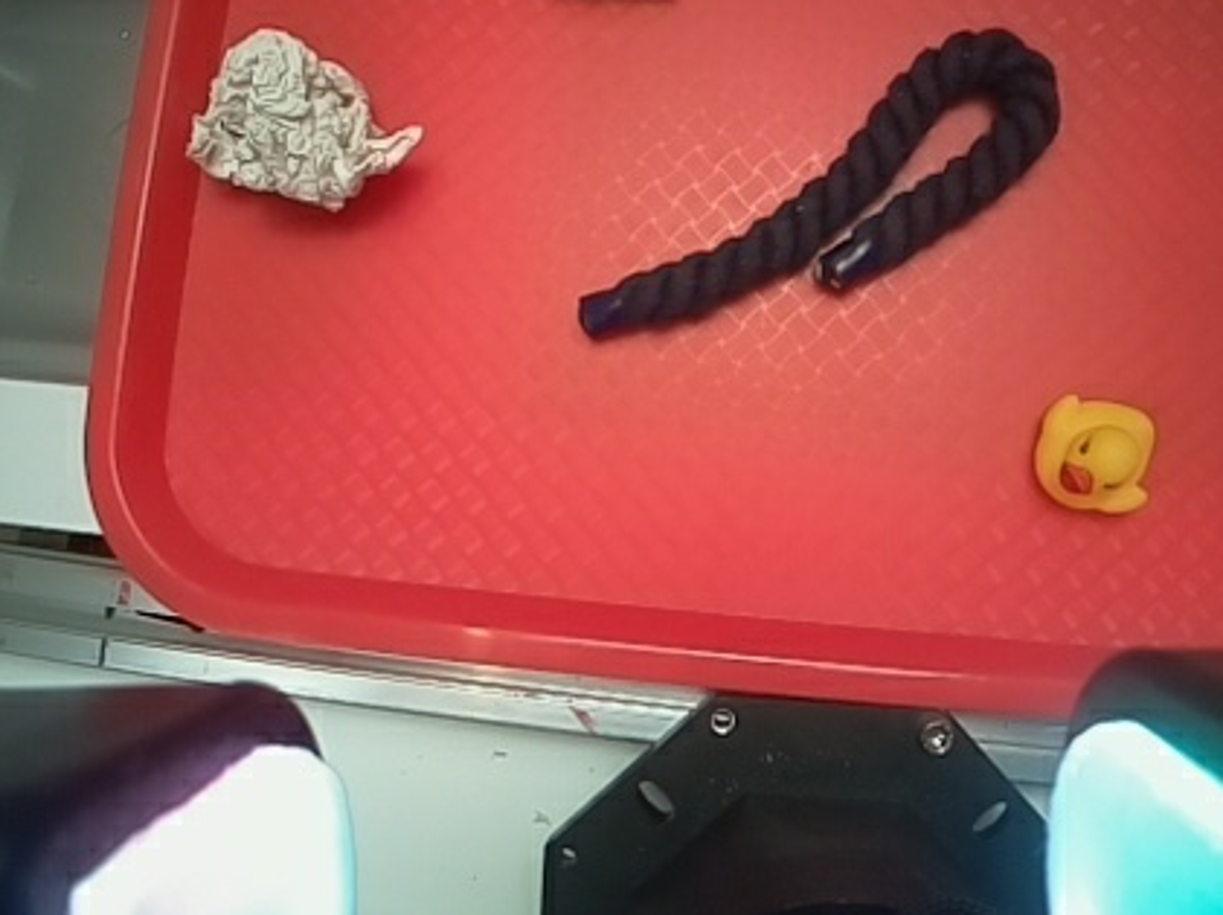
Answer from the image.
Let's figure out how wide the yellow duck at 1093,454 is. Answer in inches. About 1.2 in.
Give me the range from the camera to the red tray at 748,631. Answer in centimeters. About 27.8 cm.
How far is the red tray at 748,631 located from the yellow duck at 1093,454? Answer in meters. About 0.110 m.
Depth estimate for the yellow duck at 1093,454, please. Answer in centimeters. About 26.7 cm.
